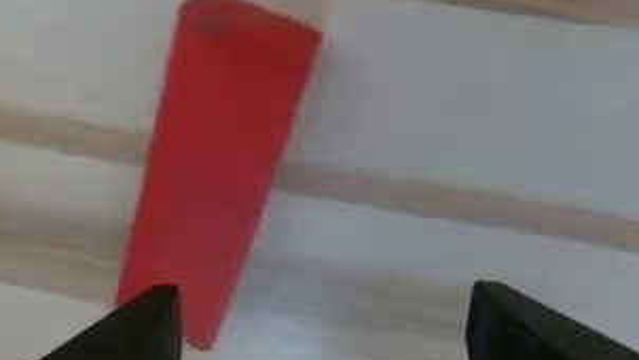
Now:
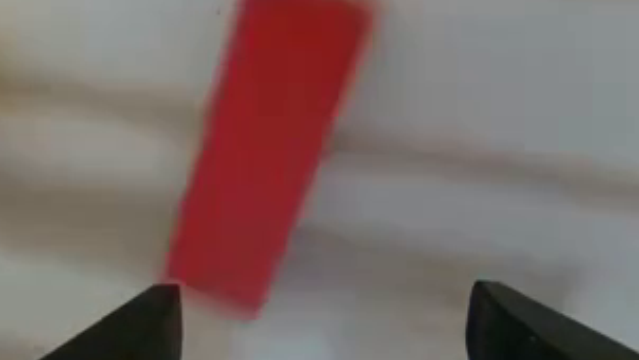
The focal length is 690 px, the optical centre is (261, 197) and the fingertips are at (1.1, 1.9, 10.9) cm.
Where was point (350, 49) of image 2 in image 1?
[299, 77]
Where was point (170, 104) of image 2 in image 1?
[111, 138]
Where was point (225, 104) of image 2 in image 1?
[170, 130]
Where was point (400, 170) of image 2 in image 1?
[353, 202]
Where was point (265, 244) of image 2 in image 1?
[220, 271]
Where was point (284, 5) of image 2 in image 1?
[226, 34]
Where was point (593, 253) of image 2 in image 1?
[561, 284]
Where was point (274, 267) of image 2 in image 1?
[229, 296]
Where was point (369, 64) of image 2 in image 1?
[314, 95]
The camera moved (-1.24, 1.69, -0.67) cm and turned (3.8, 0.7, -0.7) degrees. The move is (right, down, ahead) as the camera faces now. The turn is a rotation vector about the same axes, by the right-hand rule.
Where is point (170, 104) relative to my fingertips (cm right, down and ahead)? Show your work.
Same point in image 1: (111, 138)
Lens distortion: small
Without the rotation = (111, 138) rotated by (-3.8, -0.7, 0.7) degrees = (103, 182)
Parallax in y = 182 - 104 = 78 px
Pixels from centre = 182 - 197 = -15 px
Depth = (focal length × move down - pixels from centre × move ahead) / parallax = (690 × 1.69 - (-15) × (-0.67)) / 78 = (1166.1 - 10.05) / 78 = 1156.05 / 78 = 14.8 cm
Right of the camera = (x - centre x) × depth / focal length = (170 - 261) × 14.8 / 690 = -2.0 cm
Down from the camera = (y - centre y) × depth / focal length = (104 - 197) × 14.8 / 690 = -2.0 cm
From the fingertips = (right, down, depth) - fingertips = (-2.0, -2.0, 14.8) - (1.1, 1.9, 10.9) = (-3.1, -3.9, 3.9) cm
Between the fingers? no
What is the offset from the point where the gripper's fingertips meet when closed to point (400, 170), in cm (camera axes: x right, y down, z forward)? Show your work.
Same point in image 1: (353, 202)
Lens distortion: small
Without the rotation = (353, 202) rotated by (-3.8, -0.7, 0.7) degrees = (344, 249)
Parallax in y = 249 - 170 = 79 px
Pixels from centre = 249 - 197 = 52 px
Depth = (focal length × move down - pixels from centre × move ahead) / parallax = (690 × 1.69 - 52 × (-0.67)) / 79 = (1166.1 - (-34.84)) / 79 = 1200.94 / 79 = 15.2 cm
Right of the camera = (x - centre x) × depth / focal length = (400 - 261) × 15.2 / 690 = 3.1 cm
Down from the camera = (y - centre y) × depth / focal length = (170 - 197) × 15.2 / 690 = -0.6 cm
From the fingertips = (right, down, depth) - fingertips = (3.1, -0.6, 15.2) - (1.1, 1.9, 10.9) = (2.0, -2.5, 4.3) cm
Between the fingers? no
